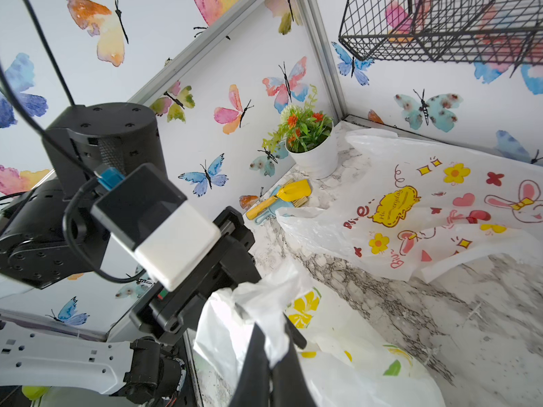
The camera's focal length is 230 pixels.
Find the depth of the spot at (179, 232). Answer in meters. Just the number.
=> 0.098
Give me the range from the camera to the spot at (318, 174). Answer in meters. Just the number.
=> 0.620
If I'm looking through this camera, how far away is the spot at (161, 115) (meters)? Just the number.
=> 0.546
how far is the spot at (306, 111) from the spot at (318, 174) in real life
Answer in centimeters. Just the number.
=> 16.7
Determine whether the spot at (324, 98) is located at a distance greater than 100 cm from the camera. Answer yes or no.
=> No
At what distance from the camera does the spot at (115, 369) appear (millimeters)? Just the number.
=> 371
